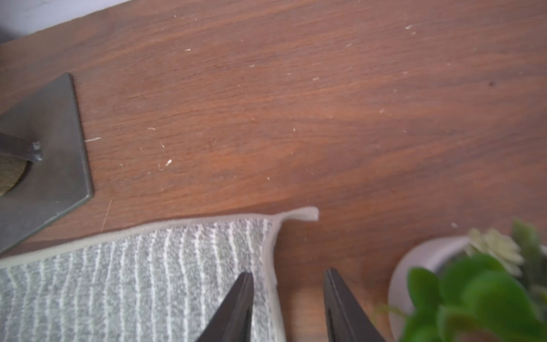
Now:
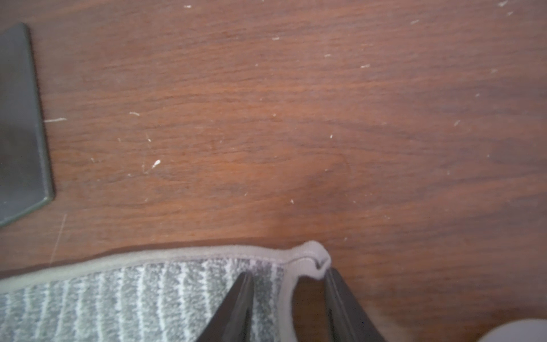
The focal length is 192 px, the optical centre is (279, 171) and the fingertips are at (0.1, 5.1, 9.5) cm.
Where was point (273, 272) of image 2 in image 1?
[264, 226]
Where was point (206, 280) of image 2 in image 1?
[215, 234]
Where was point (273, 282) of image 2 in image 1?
[264, 234]
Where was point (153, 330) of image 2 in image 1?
[176, 275]
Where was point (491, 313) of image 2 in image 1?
[413, 241]
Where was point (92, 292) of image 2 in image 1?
[132, 248]
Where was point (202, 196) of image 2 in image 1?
[203, 182]
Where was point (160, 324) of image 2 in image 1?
[182, 269]
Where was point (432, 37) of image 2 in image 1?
[361, 54]
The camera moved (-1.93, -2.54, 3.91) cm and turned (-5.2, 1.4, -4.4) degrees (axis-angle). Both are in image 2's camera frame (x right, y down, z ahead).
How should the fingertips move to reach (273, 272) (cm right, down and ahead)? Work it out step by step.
Same point in image 1: (264, 226)
Lens distortion: small
Without the rotation = (264, 226) rotated by (5.2, -1.4, 4.4) degrees = (256, 206)
Shift in y = 206 - 272 = -66 px
Pixels from centre = 206 - 171 = 35 px
Depth = (focal length * move down - pixels from centre * move ahead) / shift = (192 * (-2.54) - 35 * 3.91) / (-66) = (-487.68 - 136.85) / (-66) = -624.53 / (-66) = 9.5 cm
Right of the camera ~ -0.3 cm
Down from the camera ~ 4.6 cm
Offset = (right, down, depth) - fingertips = (-0.3, 4.6, 9.5) - (0.1, 5.1, 9.5) = (-0.4, -0.5, 0.0) cm
Between the fingers? yes
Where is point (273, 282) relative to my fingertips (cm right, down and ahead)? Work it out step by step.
Same point in image 1: (264, 234)
Lens distortion: small
Without the rotation = (264, 234) rotated by (5.2, -1.4, 4.4) degrees = (256, 214)
Shift in y = 214 - 282 = -68 px
Pixels from centre = 214 - 171 = 43 px
Depth = (focal length * move down - pixels from centre * move ahead) / shift = (192 * (-2.54) - 43 * 3.91) / (-68) = (-487.68 - 168.13) / (-68) = -655.81 / (-68) = 9.6 cm
Right of the camera ~ -0.3 cm
Down from the camera ~ 5.2 cm
Offset = (right, down, depth) - fingertips = (-0.3, 5.2, 9.6) - (0.1, 5.1, 9.5) = (-0.4, 0.1, 0.1) cm
Between the fingers? yes
